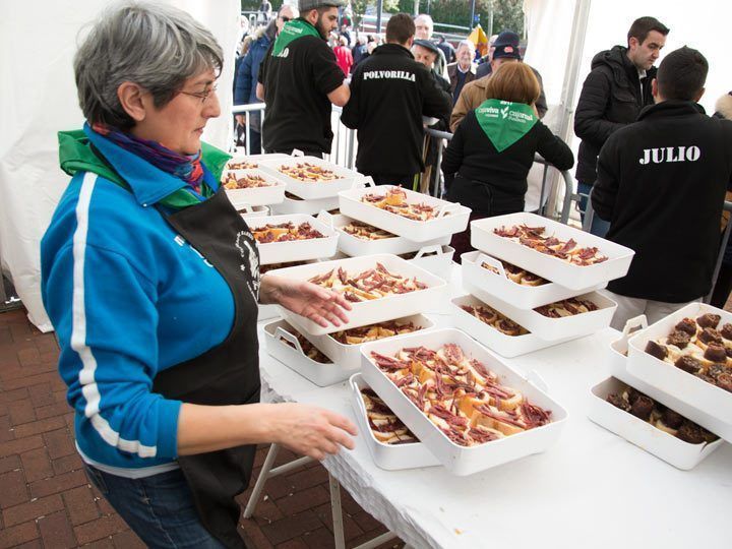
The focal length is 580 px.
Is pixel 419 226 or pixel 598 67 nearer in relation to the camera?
pixel 419 226

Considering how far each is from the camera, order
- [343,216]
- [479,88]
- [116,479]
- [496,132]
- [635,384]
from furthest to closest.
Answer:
[479,88] > [496,132] > [343,216] > [635,384] > [116,479]

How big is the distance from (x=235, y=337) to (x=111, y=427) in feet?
1.10

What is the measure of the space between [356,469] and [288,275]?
77cm

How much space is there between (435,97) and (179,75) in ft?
10.8

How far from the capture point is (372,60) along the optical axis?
13.6 ft

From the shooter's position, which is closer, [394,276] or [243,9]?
[394,276]

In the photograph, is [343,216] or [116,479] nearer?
[116,479]

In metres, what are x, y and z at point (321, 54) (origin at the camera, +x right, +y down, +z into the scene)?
(-0.30, -1.48, 3.93)

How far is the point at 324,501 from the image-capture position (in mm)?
2648

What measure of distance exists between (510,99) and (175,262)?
2.74m

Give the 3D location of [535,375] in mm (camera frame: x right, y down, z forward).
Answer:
(467, 279, 1612)

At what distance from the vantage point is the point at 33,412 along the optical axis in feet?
10.2

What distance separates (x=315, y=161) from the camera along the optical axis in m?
3.37

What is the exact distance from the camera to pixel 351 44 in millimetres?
14867

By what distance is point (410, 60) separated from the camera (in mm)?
4133

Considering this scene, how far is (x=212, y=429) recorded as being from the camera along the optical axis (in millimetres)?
1123

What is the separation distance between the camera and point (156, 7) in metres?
1.15

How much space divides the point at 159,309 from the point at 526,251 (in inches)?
49.7

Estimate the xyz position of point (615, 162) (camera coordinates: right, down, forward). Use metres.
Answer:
(1.20, -0.54, 2.81)

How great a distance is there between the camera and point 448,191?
3871mm

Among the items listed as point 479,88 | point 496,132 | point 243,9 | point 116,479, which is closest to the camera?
point 116,479

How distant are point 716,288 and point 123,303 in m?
3.91
